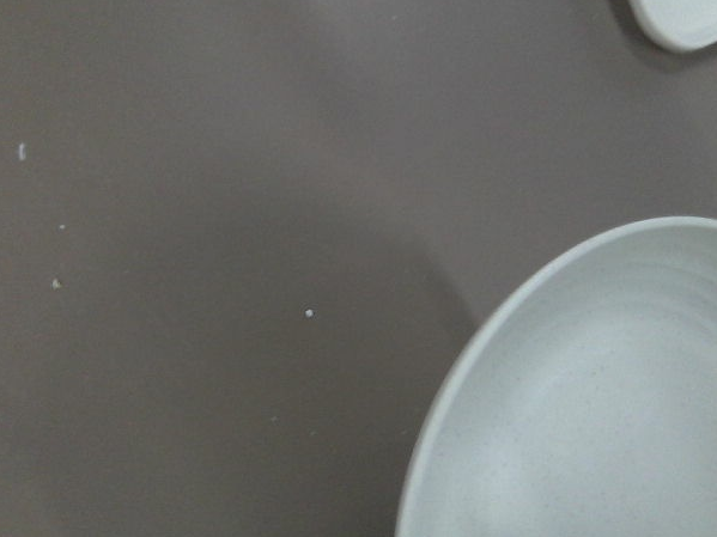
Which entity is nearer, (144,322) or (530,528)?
(530,528)

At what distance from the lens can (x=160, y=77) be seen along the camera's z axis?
29.4 cm

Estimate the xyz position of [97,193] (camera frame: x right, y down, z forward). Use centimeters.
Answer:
(-13.1, -3.8, 27.9)

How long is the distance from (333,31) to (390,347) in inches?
7.32

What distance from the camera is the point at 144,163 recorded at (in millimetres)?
287

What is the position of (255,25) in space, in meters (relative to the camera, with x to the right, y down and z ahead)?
(-0.057, -0.135, 0.312)

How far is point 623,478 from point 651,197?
0.248 metres

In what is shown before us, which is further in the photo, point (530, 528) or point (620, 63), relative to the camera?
point (620, 63)

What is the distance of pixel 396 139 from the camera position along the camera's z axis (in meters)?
0.330

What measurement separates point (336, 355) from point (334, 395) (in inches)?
0.84

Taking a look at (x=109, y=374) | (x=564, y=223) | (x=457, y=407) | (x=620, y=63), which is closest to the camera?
(x=457, y=407)

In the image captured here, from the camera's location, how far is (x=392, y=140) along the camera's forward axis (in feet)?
1.081

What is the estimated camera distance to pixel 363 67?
0.329m

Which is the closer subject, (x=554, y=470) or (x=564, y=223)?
(x=554, y=470)

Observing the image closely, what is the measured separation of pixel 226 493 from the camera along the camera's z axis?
0.922 ft

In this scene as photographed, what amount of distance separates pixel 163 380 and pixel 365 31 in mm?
228

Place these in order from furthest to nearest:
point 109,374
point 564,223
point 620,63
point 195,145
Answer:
point 620,63 → point 564,223 → point 195,145 → point 109,374

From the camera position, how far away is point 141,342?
278 millimetres

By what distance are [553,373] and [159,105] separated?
0.233 m

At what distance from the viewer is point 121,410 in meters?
0.272

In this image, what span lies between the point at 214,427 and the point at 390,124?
196mm

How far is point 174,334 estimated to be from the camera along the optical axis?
0.927ft

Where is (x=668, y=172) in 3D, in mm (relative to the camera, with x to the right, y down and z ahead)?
(216, -67, 389)
